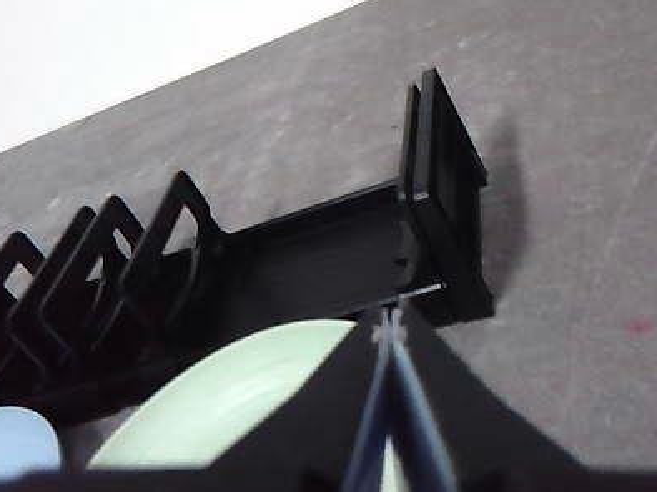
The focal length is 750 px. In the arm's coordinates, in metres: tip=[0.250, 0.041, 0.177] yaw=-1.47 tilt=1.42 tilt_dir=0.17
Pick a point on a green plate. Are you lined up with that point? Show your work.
Green plate: pixel (253, 399)
Going straight down, the gripper lands: below the picture
Error right in the picture ≈ -0.125 m
Error up in the picture ≈ 0.143 m
Picture right, in the arm's axes = (cos(yaw), sin(yaw)) = (cos(-1.47), sin(-1.47)) = (0.101, -0.995)
Picture up, in the arm's axes = (-sin(yaw), cos(yaw)) = (0.995, 0.101)
Move = error right × picture right + error up × picture up = -0.125 × (0.101, -0.995) + 0.143 × (0.995, 0.101) = (0.130, 0.139) m
Goal = tip + move = (0.250, 0.041) + (0.130, 0.139) = (0.380, 0.180) m
Length of the move = √(0.130² + 0.139²) = 0.190 m
Lined up (within 0.02 m)? 0.190 ≥ 0.02, so no
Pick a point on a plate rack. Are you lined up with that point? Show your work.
Plate rack: pixel (444, 206)
Going straight down, the gripper lands: below the picture
Error right in the picture ≈ -0.015 m
Error up in the picture ≈ 0.189 m
Picture right, in the arm's axes = (cos(yaw), sin(yaw)) = (cos(-1.47), sin(-1.47)) = (0.101, -0.995)
Picture up, in the arm's axes = (-sin(yaw), cos(yaw)) = (0.995, 0.101)
Move = error right × picture right + error up × picture up = -0.015 × (0.101, -0.995) + 0.189 × (0.995, 0.101) = (0.187, 0.034) m
Goal = tip + move = (0.250, 0.041) + (0.187, 0.034) = (0.437, 0.075) m
Length of the move = √(0.187² + 0.034²) = 0.190 m
Lined up (within 0.02 m)? 0.190 ≥ 0.02, so no
